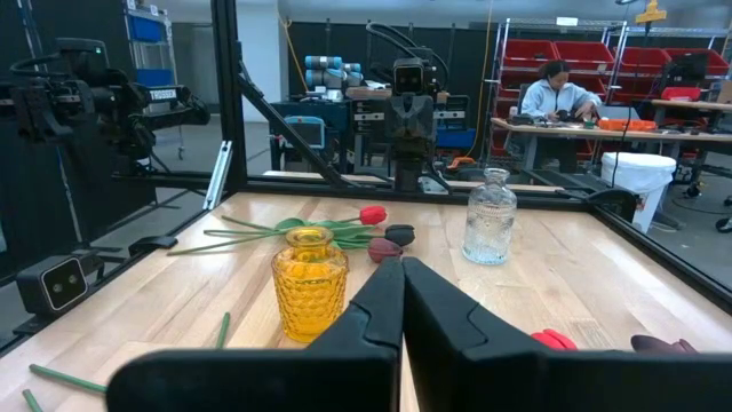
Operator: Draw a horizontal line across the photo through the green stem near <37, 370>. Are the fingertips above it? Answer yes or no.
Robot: Yes.
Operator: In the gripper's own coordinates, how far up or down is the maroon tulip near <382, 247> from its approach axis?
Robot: Move 17.0 cm down.
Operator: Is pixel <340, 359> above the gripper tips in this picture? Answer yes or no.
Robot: No.
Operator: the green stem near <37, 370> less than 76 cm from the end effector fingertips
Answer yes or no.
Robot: yes
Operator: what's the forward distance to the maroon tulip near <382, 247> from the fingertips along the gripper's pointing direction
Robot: Roughly 35.3 cm ahead of the tips.
